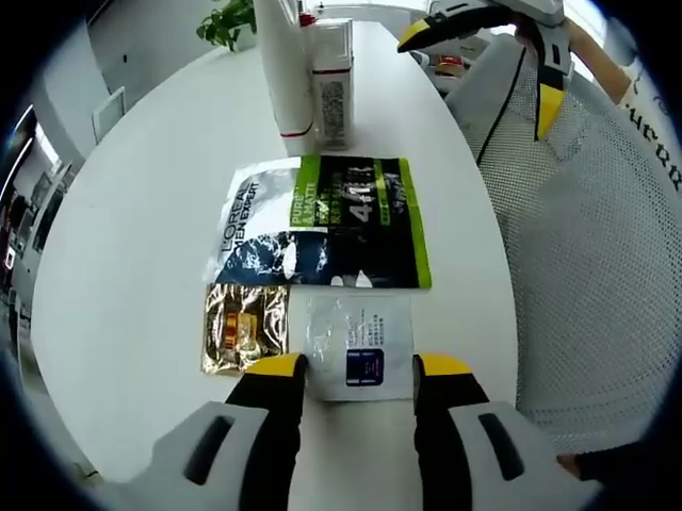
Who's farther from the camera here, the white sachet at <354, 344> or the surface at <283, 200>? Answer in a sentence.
Between the white sachet at <354, 344> and the surface at <283, 200>, the more distant from the lens is the surface at <283, 200>.

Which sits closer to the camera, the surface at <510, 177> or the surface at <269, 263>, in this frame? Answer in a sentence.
Of the surface at <510, 177> and the surface at <269, 263>, the lower depth value goes to the surface at <269, 263>.

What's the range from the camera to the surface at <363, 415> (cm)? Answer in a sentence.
The camera's distance to the surface at <363, 415> comes out to 10.6 cm.

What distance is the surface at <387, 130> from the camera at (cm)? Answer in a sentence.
Seen from the camera, the surface at <387, 130> lies at a depth of 21.2 cm.

